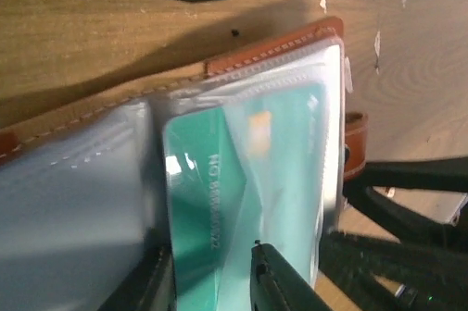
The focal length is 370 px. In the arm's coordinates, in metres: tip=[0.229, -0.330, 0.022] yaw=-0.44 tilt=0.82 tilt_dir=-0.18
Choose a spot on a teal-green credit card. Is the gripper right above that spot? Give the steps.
Teal-green credit card: at (244, 159)
Where the gripper would land: (211, 268)
Offset right in the image ≈ 0.009 m
Offset up in the image ≈ 0.028 m
Image right, in the arm's axes = (cos(yaw), sin(yaw)) = (cos(-0.44), sin(-0.44)) = (0.905, -0.426)
Image up, in the arm's axes = (-sin(yaw), cos(yaw)) = (0.426, 0.905)
Move = offset right × image right + offset up × image up = 0.009 × (0.905, -0.426) + 0.028 × (0.426, 0.905) = (0.020, 0.022) m
New position = tip + move = (0.229, -0.330) + (0.020, 0.022) = (0.249, -0.308) m
Distance to move = √(0.020² + 0.022²) = 0.030 m
Lined up (within 0.02 m)? 0.030 ≥ 0.02, so no
